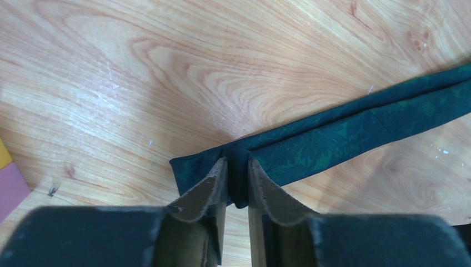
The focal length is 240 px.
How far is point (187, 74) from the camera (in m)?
0.142
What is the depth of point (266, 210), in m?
0.074
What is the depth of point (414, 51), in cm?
19.4
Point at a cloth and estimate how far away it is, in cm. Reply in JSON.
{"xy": [305, 147], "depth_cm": 17.3}
